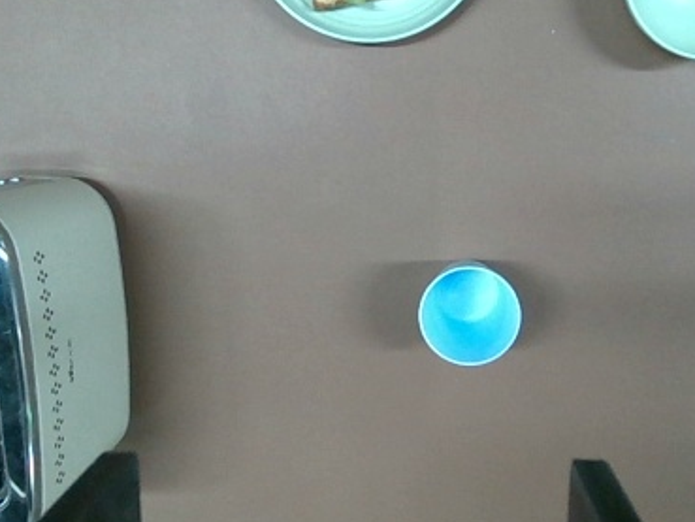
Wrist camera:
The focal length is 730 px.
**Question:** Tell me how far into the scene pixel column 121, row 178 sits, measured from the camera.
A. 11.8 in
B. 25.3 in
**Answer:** B

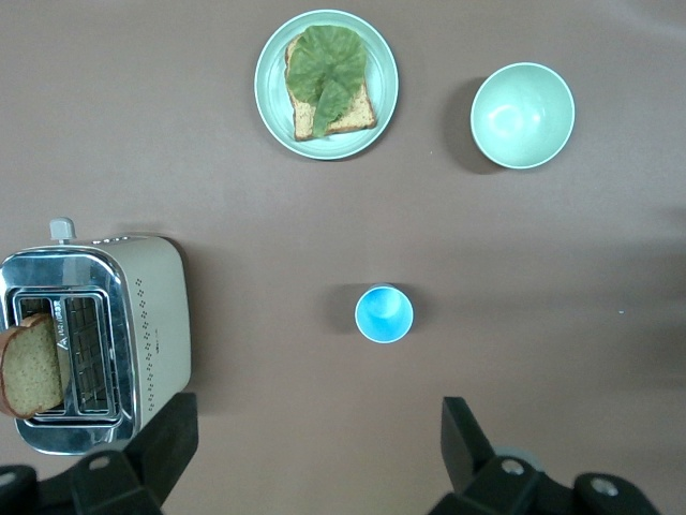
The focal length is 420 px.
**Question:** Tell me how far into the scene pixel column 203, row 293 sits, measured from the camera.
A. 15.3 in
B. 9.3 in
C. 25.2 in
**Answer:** C

